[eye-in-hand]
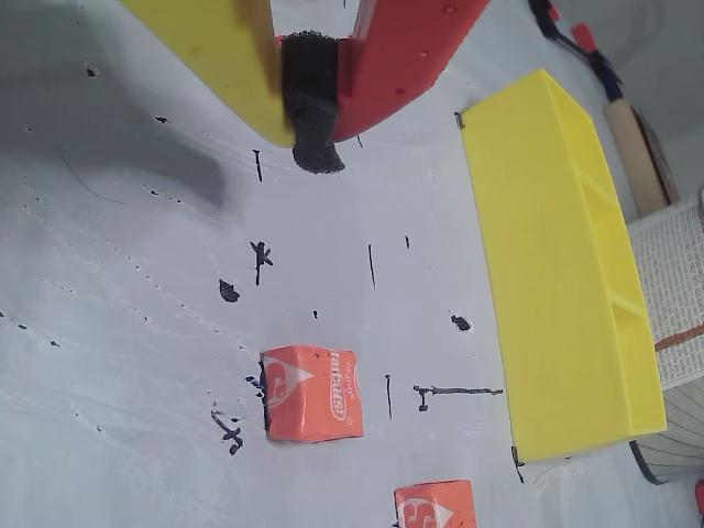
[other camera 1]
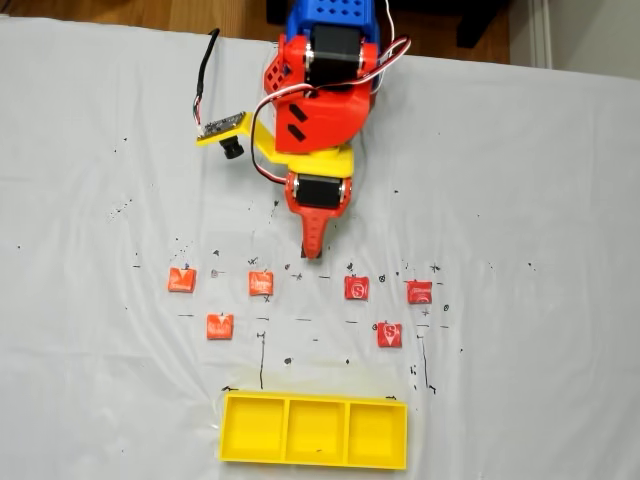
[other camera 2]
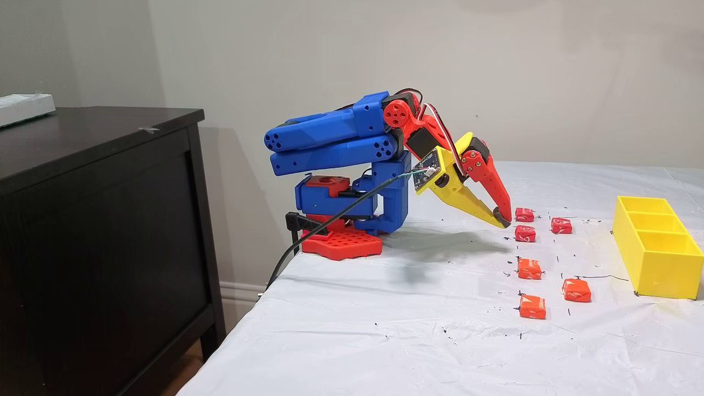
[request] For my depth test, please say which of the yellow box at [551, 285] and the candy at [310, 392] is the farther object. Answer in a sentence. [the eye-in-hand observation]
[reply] Between the yellow box at [551, 285] and the candy at [310, 392], the greater distance from the camera belongs to the yellow box.
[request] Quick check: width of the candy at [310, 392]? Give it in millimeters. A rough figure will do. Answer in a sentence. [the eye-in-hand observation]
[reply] To grasp the candy at [310, 392], the gripper must open about 49 mm.
